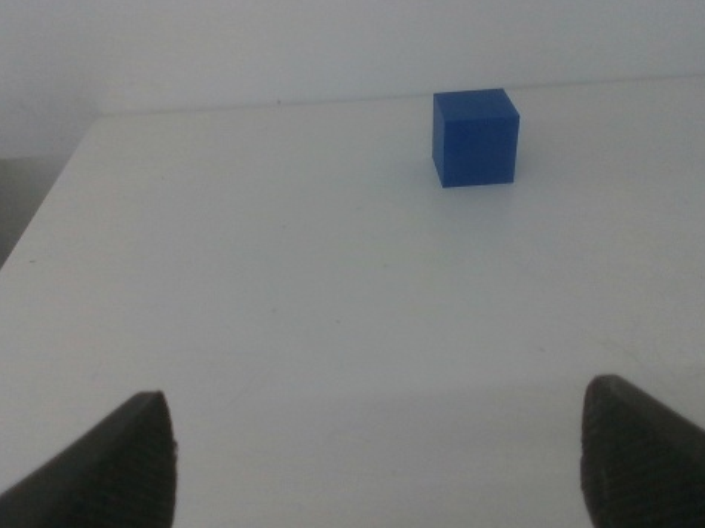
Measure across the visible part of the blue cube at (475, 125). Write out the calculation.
Physical span ≈ 6.5 cm
Opposite edges: (475, 91), (475, 186)
Span in pixels = 186 − 91 = 95 px
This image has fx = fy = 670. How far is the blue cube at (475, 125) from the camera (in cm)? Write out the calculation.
Depth = focal length × physical span ÷ span in pixels = 670 × 6.5 ÷ 95 = 45.8 cm
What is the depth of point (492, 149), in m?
0.450
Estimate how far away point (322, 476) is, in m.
0.280
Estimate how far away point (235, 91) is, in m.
0.601
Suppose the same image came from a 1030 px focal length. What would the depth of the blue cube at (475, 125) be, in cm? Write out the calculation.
Depth = focal length × physical span ÷ span in pixels = 1030 × 6.5 ÷ 95 = 70.5 cm
